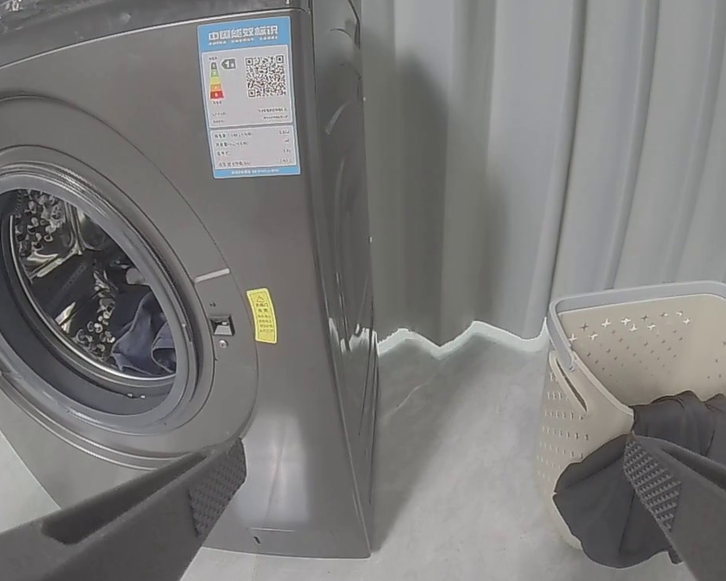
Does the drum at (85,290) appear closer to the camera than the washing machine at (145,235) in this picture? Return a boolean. false
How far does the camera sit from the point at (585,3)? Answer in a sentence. Its depth is about 0.617 m.
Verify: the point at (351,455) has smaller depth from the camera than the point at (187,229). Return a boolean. false
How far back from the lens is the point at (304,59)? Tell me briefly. Estimated at 0.247 m.
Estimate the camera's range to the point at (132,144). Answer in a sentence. It's roughly 0.283 m from the lens.
